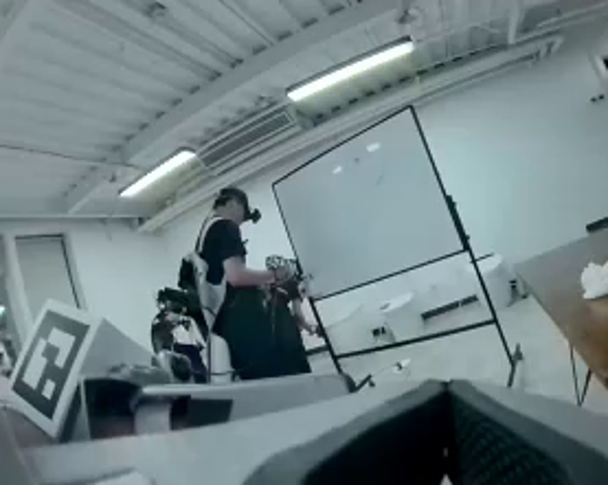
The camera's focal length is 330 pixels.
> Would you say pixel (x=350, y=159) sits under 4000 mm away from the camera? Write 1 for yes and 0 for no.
1
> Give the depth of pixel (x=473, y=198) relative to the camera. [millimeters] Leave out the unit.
3509
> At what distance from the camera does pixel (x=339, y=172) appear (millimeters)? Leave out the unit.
2170
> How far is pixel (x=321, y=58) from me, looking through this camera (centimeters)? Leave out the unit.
307.4
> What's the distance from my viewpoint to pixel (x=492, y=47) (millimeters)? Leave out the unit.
3114
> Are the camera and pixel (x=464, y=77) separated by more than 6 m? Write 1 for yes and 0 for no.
0
